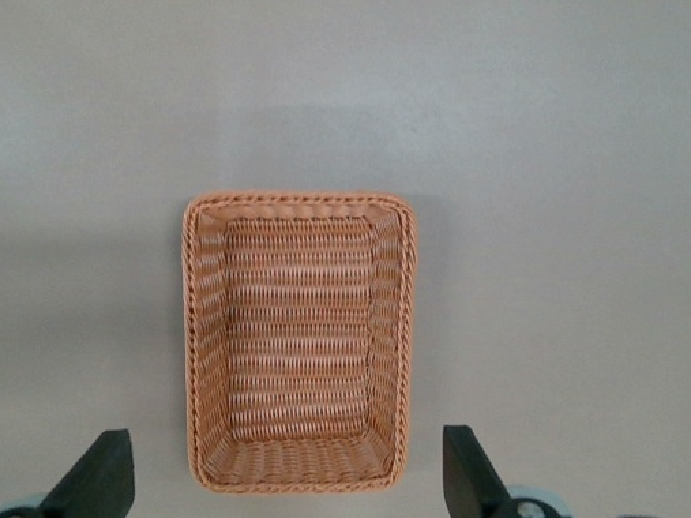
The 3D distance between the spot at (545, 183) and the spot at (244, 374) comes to 416 millimeters.
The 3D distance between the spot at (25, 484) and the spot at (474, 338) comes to 571 millimeters.
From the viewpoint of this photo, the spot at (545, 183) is 613 millimeters away.
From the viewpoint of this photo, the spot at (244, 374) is 626 millimeters away.
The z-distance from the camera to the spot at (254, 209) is 566 millimeters.
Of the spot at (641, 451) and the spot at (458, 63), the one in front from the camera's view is the spot at (458, 63).
